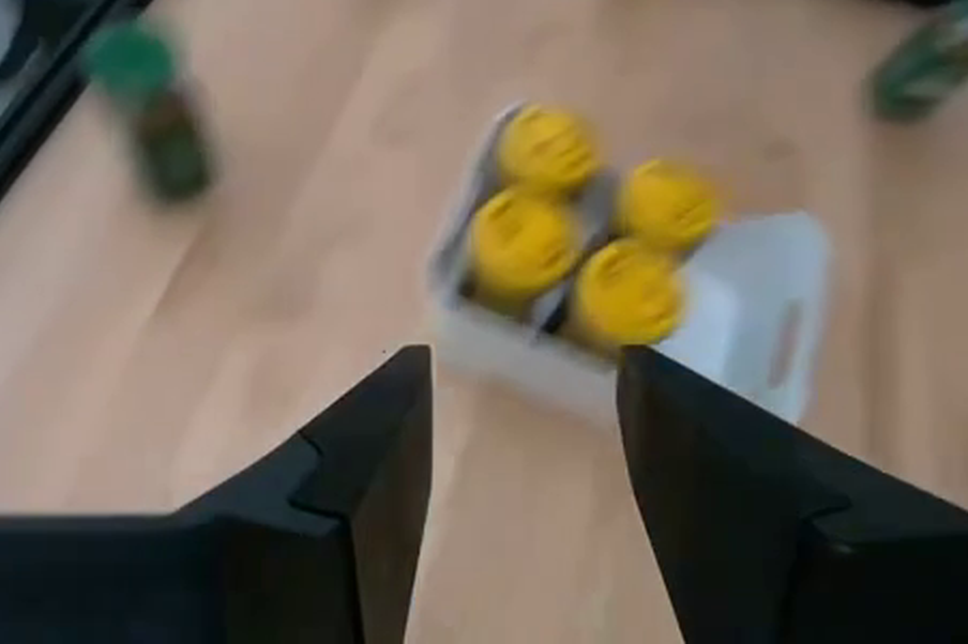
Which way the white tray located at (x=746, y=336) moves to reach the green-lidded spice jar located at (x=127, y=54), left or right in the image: left.
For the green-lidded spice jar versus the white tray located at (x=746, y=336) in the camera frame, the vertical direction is up.
